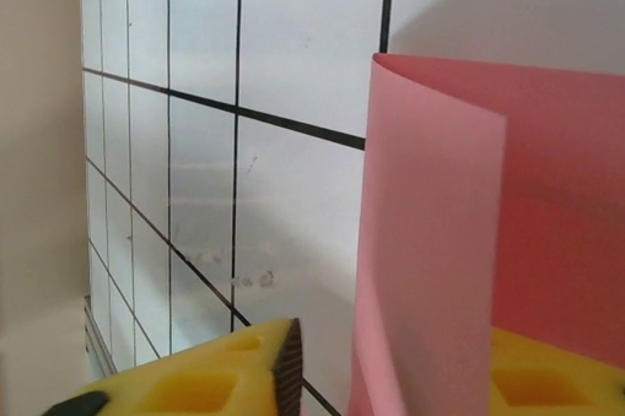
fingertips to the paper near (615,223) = 5.2 cm
